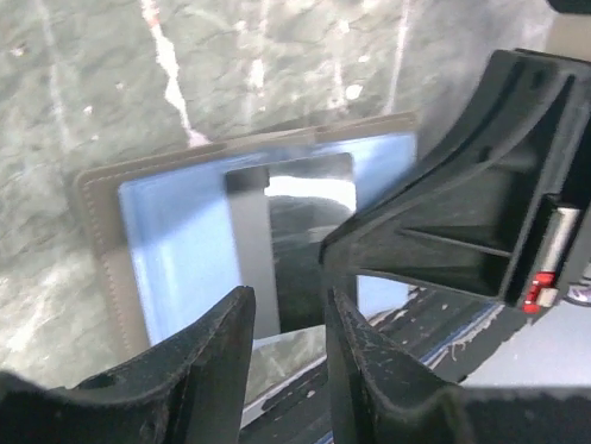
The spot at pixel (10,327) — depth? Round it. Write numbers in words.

Sixteen centimetres

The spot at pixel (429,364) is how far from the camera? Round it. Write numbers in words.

Thirty-three centimetres

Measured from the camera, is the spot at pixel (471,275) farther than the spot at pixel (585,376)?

No

